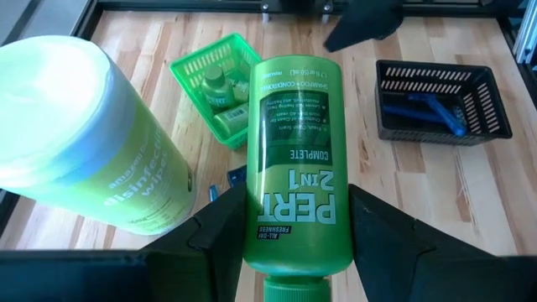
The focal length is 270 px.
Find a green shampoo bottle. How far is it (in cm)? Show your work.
Location: (289, 159)
Endpoints: (247, 178), (346, 178)
Size in the image = 346 − 247 = 99 px
Actual size ≈ 3.6 cm
Distance = focal length × actual size ÷ size in the image = 270 × 3.6 ÷ 99 = 9.8 cm
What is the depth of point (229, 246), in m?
0.075
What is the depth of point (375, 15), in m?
0.242
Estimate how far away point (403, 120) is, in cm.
39.6
